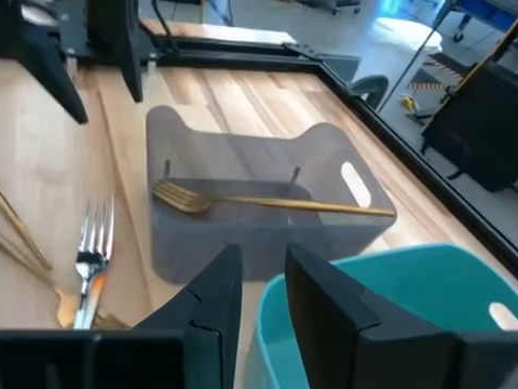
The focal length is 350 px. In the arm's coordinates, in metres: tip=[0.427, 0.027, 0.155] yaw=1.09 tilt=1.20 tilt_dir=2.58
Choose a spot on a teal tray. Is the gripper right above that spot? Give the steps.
Teal tray: pixel (434, 279)
Spot straight below the gripper: below the image
Gap right in the image ≈ 0.185 m
Gap up in the image ≈ 0.098 m
Image right, in the arm's axes = (cos(yaw), sin(yaw)) = (cos(1.09), sin(1.09)) = (0.462, 0.887)
Image up, in the arm's axes = (-sin(yaw), cos(yaw)) = (-0.887, 0.462)
Move = gap right × image right + gap up × image up = 0.185 × (0.462, 0.887) + 0.098 × (-0.887, 0.462) = (-0.001, 0.209) m
Target = tip + move = (0.427, 0.027) + (-0.001, 0.209) = (0.426, 0.236) m
Distance to move = √((-0.001)² + 0.209²) = 0.209 m
Lined up (within 0.02 m)? 0.209 ≥ 0.02, so no
